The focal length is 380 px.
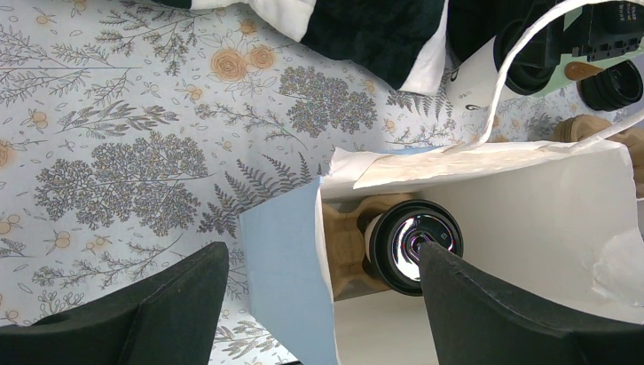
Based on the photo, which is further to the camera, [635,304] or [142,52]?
[142,52]

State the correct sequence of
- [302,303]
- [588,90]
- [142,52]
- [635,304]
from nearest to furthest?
[302,303] → [635,304] → [142,52] → [588,90]

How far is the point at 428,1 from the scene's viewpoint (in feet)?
1.374

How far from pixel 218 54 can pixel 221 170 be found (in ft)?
0.441

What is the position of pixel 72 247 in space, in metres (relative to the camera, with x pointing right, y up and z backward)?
(-0.234, -0.061, -0.358)

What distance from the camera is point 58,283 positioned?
34.9 centimetres

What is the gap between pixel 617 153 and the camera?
0.245 meters

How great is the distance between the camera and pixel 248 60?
1.481ft

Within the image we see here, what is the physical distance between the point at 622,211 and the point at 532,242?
7.2 cm

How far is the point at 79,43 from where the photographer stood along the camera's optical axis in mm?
391

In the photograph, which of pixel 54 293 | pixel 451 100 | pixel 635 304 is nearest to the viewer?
pixel 635 304

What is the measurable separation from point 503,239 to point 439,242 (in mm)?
55

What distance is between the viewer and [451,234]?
34.8 centimetres

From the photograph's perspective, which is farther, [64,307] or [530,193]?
[64,307]

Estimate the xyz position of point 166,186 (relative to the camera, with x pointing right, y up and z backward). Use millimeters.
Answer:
(-160, -5, -396)

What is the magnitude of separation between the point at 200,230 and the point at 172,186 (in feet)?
0.176

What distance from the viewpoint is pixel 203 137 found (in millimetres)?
418

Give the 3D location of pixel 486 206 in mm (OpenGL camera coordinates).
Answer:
(151, -22, -345)

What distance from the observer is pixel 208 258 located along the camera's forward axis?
123mm

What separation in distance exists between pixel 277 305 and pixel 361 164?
145 millimetres

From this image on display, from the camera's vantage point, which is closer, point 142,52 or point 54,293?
point 54,293

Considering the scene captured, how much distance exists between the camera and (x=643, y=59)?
0.735 meters

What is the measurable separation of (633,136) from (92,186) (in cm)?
74.3
